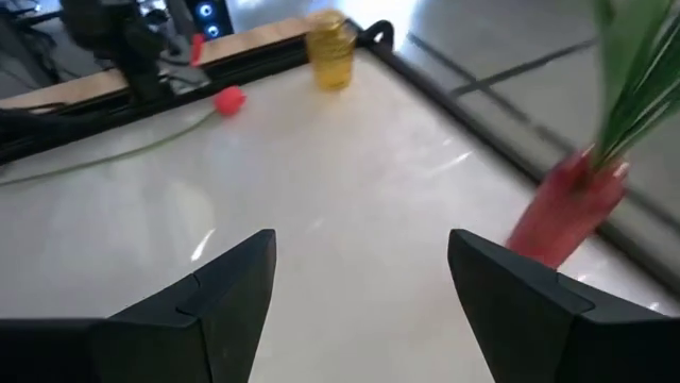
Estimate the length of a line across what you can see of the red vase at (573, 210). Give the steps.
Physical size ≈ 5.0 cm
Endpoints: (540, 184), (596, 228)
Size in pixels = √((596 − 540)² + (228 − 184)²) = 71 px
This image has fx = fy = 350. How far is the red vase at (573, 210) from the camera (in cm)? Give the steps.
Distance from the camera = focal length × physical size / size in pixels = 350 × 5.0 / 71 = 24.6 cm
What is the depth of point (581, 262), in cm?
34.0
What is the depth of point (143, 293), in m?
0.34
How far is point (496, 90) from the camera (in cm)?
194.4
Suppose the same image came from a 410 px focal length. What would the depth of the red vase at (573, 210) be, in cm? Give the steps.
Distance from the camera = focal length × physical size / size in pixels = 410 × 5.0 / 71 = 28.9 cm
